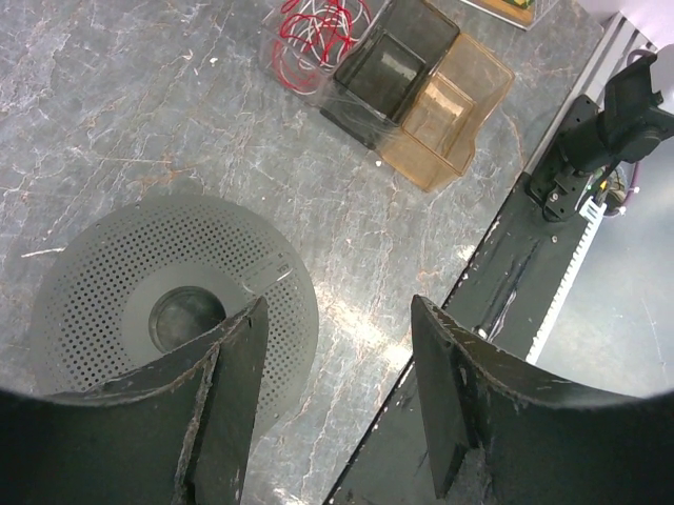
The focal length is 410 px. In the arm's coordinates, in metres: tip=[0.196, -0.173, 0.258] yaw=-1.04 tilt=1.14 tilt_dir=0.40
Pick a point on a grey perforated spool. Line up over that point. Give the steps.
Grey perforated spool: pixel (162, 244)
Going straight down, the gripper lands at: (264, 338)
Offset right in the picture ≈ -0.086 m
Offset up in the picture ≈ 0.065 m
Picture right, in the arm's axes = (cos(yaw), sin(yaw)) = (cos(-1.04), sin(-1.04)) = (0.506, -0.862)
Picture up, in the arm's axes = (-sin(yaw), cos(yaw)) = (0.862, 0.506)
Move = offset right × picture right + offset up × picture up = -0.086 × (0.506, -0.862) + 0.065 × (0.862, 0.506) = (0.013, 0.107) m
Goal = tip + move = (0.196, -0.173) + (0.013, 0.107) = (0.209, -0.066) m
Distance to move = √(0.013² + 0.107²) = 0.108 m
Already lined up (within 0.02 m)? 0.108 ≥ 0.02, so no
